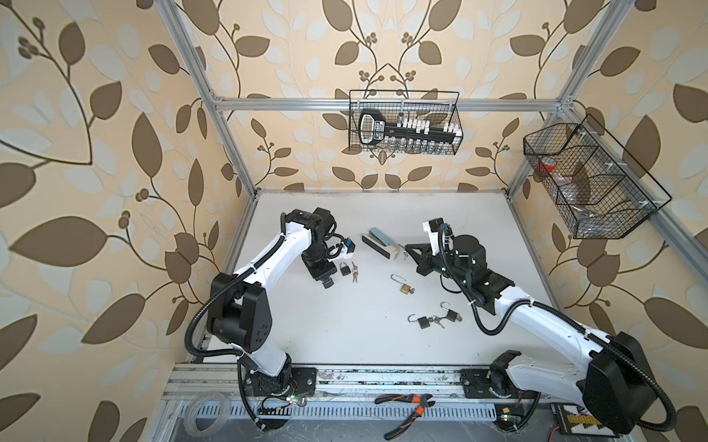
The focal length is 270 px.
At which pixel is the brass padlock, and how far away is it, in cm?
(405, 289), 92.8 cm
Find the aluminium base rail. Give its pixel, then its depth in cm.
(340, 393), 73.8 cm
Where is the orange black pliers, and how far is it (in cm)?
(423, 401), 71.6 cm
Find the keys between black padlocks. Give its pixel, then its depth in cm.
(436, 319), 86.6 cm
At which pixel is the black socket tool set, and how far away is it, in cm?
(399, 133), 84.0 cm
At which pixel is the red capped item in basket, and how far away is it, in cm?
(548, 164), 89.1 cm
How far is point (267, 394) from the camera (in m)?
0.73
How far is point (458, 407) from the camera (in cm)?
71.6
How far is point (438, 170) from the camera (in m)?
1.19
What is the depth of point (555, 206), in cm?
76.8
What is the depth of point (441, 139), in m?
0.85
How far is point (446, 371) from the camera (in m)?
0.78
